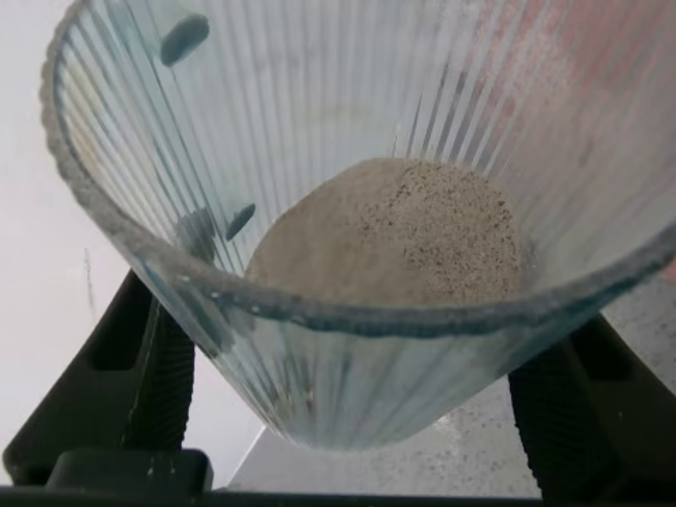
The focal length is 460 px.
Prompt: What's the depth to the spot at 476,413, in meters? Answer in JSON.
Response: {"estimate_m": 0.300}

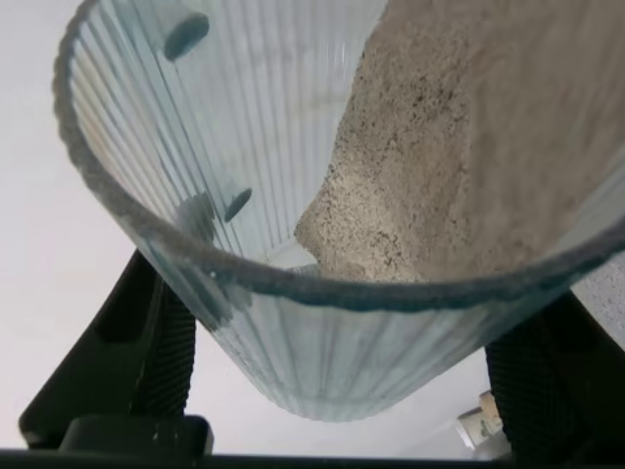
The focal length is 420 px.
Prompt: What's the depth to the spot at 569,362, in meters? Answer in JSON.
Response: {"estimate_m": 0.077}

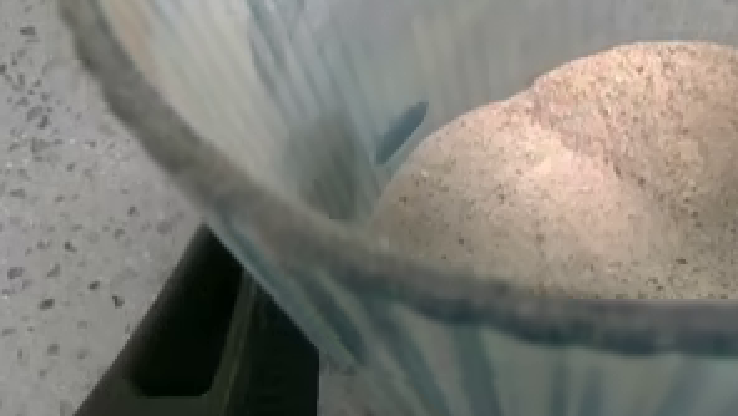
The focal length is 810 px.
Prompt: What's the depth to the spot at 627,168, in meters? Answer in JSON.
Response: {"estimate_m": 0.137}

